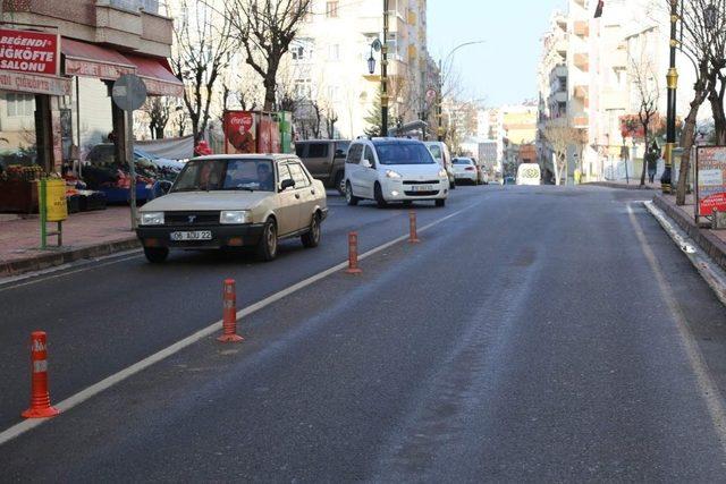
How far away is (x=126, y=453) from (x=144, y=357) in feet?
8.76

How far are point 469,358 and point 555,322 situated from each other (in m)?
1.93

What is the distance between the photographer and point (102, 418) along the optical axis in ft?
20.5

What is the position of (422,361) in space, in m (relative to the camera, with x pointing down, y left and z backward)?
(0.87, -0.43, -7.91)

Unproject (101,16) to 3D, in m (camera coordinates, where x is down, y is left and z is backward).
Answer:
(-5.81, 6.73, -28.00)

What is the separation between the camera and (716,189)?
19016 millimetres

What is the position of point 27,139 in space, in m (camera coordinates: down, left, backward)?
(-2.44, 8.01, -26.00)

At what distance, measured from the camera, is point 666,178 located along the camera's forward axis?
32.9 metres

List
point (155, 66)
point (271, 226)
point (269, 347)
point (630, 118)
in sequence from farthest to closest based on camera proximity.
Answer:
point (630, 118), point (155, 66), point (271, 226), point (269, 347)

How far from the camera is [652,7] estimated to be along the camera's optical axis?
53938mm

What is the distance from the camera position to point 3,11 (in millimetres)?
24031

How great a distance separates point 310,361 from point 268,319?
6.68ft

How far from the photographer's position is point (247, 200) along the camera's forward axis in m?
14.7

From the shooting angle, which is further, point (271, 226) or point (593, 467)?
point (271, 226)

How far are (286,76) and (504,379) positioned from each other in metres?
57.7

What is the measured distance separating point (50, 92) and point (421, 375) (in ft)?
55.1

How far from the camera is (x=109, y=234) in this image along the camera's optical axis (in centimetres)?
1897

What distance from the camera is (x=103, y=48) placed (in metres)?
28.7

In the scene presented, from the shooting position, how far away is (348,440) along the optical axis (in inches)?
225

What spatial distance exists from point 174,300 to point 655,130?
58378mm

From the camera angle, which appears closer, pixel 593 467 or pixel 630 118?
pixel 593 467

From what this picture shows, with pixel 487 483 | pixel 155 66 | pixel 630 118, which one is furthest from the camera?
pixel 630 118

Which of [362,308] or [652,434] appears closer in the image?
[652,434]
